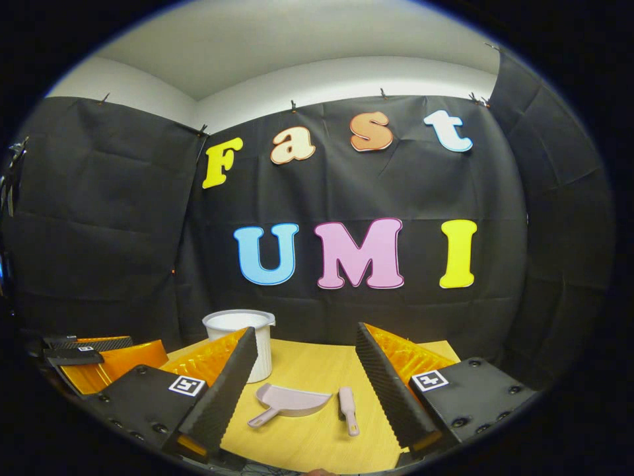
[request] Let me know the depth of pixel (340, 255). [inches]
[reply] 34.5 inches
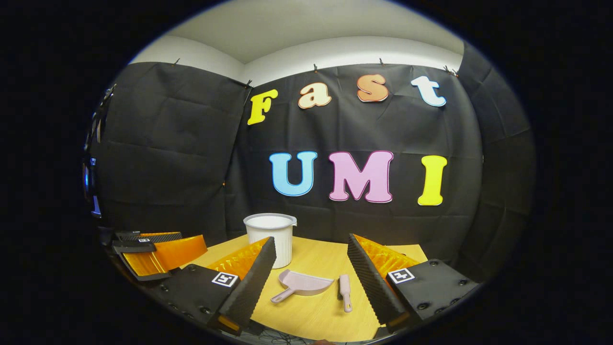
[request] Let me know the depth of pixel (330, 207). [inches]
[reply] 35.1 inches
